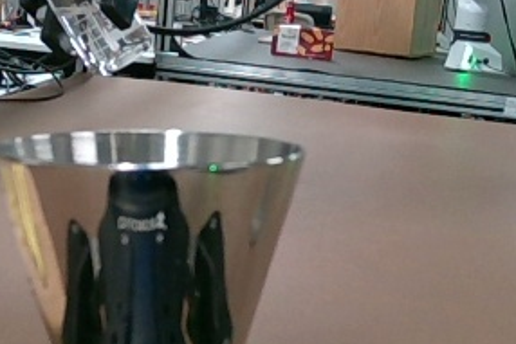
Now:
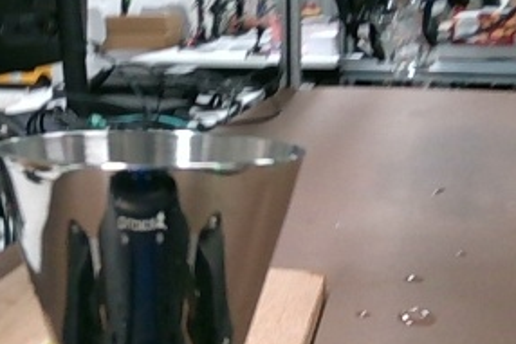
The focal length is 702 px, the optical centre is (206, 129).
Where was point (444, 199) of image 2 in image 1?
hidden
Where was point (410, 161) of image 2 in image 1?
hidden
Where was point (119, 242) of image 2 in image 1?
moved
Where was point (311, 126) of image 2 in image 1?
[88, 113]
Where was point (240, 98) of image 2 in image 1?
[27, 78]
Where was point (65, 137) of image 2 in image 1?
moved
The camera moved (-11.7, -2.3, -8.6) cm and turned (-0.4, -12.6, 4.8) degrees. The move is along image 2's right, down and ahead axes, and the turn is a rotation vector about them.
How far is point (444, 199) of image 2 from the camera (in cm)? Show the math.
In image 1: hidden, so can't triangulate
Depth ≈ 74.2 cm
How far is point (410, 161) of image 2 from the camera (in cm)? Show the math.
In image 1: hidden, so can't triangulate
Depth ≈ 91.0 cm
